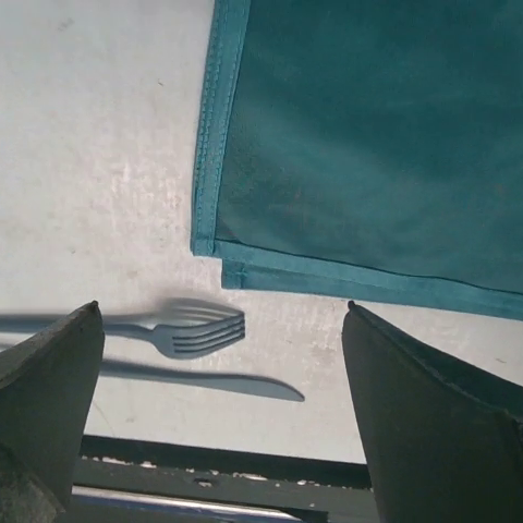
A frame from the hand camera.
If I wanted my jaws lined up with the fabric at column 439, row 157, how far would I slide sideways (metres)? right 0.086 m
Compared with the jaws, is the fork at column 183, row 342 on the left or the right? left
How far does the TCP still need to travel forward to reach the level of the fork at column 183, row 342 (metres)? roughly 0.043 m
